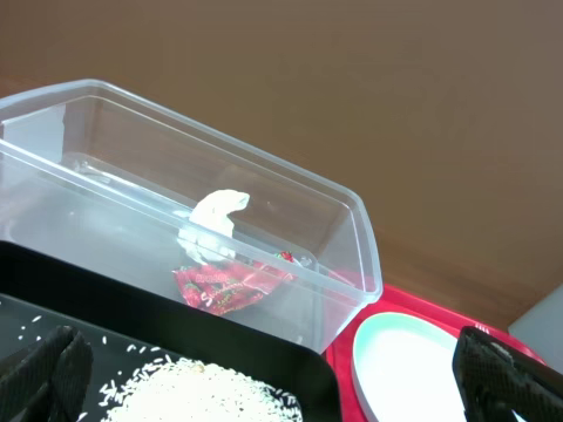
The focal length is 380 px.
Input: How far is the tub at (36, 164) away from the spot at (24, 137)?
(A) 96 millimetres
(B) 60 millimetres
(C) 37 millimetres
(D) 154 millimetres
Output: A
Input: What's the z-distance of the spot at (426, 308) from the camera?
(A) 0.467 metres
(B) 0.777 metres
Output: A
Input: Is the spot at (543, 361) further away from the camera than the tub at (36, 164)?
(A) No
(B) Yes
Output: B
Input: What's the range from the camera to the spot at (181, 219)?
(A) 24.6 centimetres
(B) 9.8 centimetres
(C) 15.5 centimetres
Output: A
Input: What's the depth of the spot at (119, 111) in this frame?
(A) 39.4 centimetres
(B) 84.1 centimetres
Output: A
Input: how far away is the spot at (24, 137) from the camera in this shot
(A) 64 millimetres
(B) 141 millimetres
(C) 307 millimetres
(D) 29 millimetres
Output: C
